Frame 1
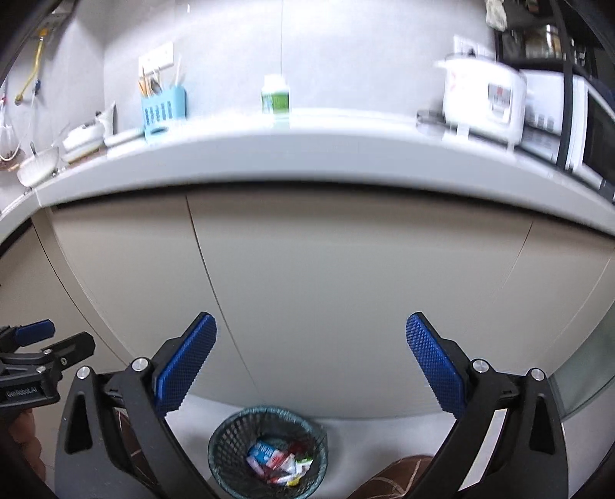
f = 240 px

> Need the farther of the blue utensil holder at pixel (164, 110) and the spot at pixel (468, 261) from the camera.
blue utensil holder at pixel (164, 110)
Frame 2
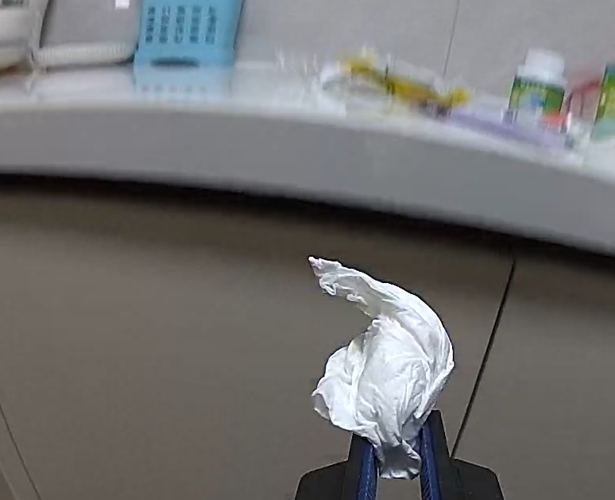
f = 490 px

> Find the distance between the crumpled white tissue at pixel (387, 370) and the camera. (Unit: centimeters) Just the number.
11.4
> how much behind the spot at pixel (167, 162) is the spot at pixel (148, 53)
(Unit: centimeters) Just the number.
43.3
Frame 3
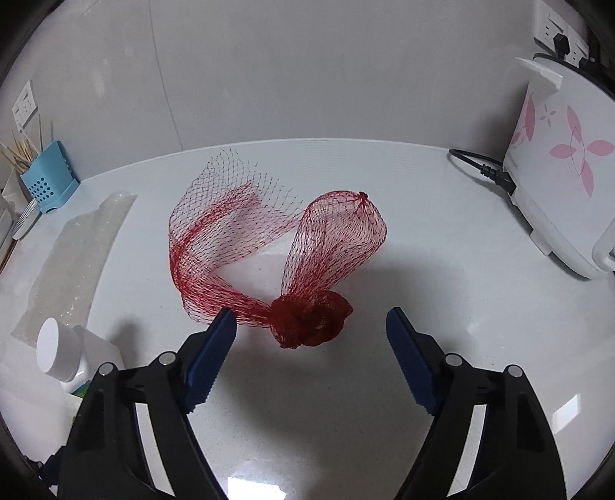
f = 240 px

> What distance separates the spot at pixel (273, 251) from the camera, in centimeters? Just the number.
18.0
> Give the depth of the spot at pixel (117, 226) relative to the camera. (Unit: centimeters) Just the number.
20.9
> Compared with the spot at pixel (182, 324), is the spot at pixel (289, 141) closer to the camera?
no
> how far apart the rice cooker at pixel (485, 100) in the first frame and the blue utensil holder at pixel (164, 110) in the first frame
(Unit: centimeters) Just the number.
85.7
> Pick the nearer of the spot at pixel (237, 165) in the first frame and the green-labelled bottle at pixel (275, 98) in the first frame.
spot at pixel (237, 165) in the first frame
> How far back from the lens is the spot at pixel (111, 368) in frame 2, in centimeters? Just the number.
31.8
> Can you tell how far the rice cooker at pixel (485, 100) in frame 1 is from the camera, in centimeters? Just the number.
32.6
